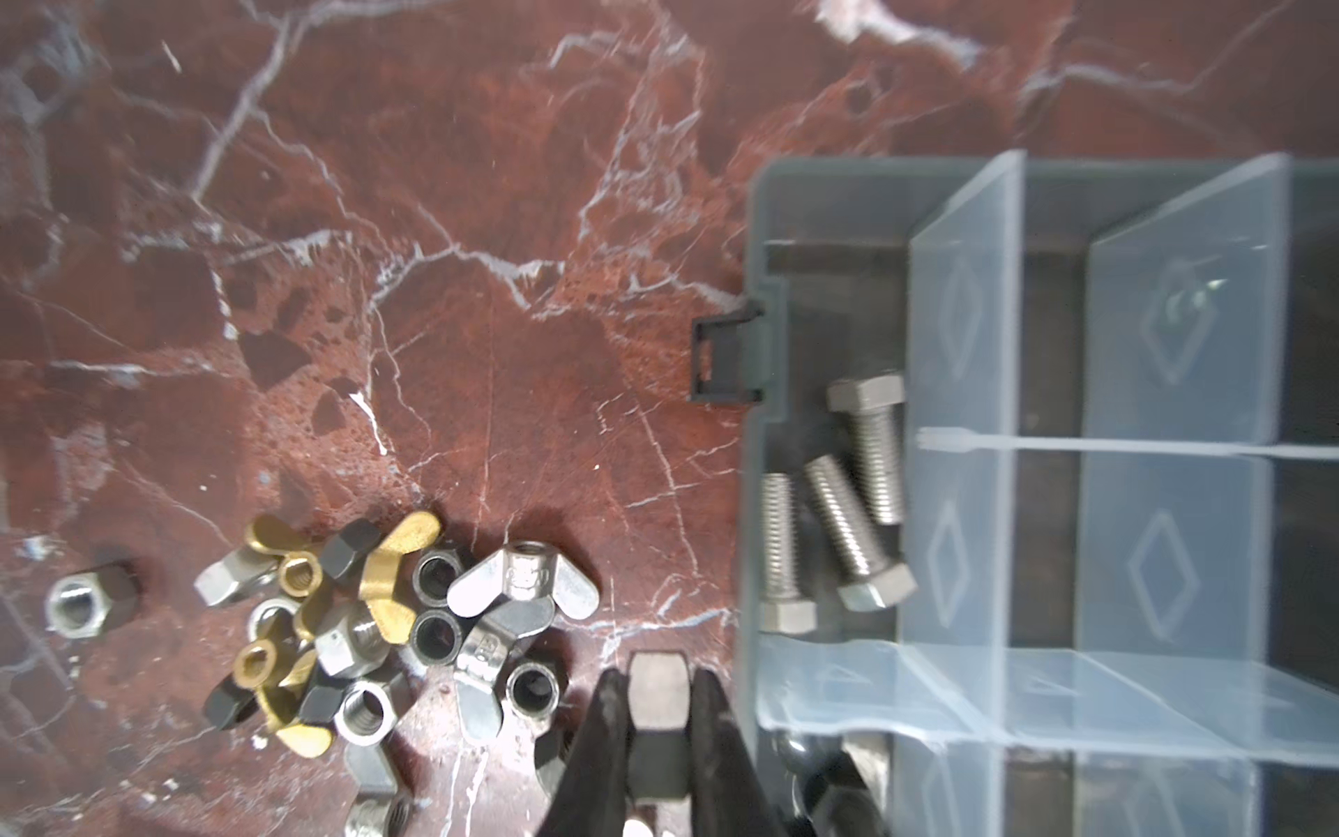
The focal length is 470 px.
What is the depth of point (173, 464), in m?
0.197
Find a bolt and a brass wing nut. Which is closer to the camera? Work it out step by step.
Bolt: at (867, 399), depth ≈ 15.7 cm
Brass wing nut: at (415, 533), depth ≈ 18.3 cm
Compare the depths: 15.7 < 18.3
Closer to the camera: bolt
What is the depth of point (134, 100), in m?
0.199
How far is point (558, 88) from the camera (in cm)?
19.0
